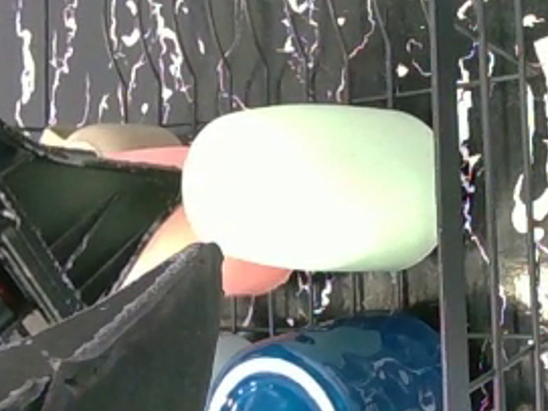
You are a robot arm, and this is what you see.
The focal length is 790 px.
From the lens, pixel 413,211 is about 33.6 cm away.
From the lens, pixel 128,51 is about 53.1 cm away.
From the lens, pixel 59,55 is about 57.5 cm away.
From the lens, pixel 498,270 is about 36.6 cm away.
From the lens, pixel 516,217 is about 36.5 cm away.
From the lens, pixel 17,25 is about 60.5 cm away.
